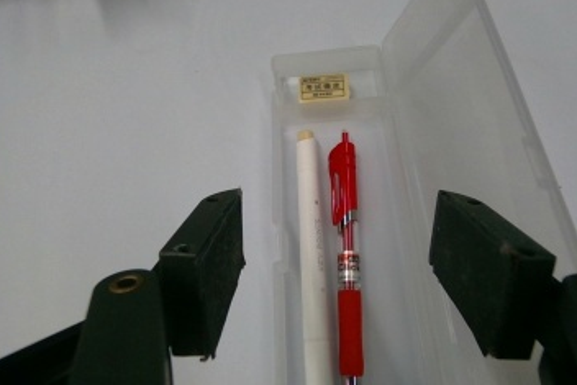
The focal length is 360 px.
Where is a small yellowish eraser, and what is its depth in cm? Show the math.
Pixel: (323, 87)
Opposite edges: (299, 90), (348, 85)
Size in pixels = sqrt((348 - 299)^2 + (90 - 85)^2) = 49 px
True size: about 3.1 cm
Depth = focal length * true size / size in pixels = 360 * 3.1 / 49 = 22.8 cm
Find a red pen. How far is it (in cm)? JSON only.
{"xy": [346, 238], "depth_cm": 18.9}
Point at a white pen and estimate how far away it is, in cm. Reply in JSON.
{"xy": [308, 238], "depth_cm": 19.2}
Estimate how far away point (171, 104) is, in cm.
25.2
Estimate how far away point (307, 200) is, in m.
0.200
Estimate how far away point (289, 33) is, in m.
0.270
